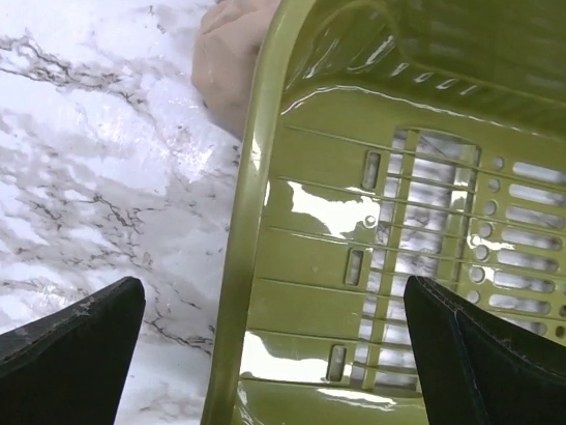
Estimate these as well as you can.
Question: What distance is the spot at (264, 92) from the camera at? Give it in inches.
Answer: 5.2in

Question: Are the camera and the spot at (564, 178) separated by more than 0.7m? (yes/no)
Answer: No

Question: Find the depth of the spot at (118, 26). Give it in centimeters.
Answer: 28.5cm

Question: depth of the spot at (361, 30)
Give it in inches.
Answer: 8.2in

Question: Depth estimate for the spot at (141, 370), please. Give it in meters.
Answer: 0.289m

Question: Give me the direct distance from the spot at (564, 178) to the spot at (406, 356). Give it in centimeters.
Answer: 17.3cm

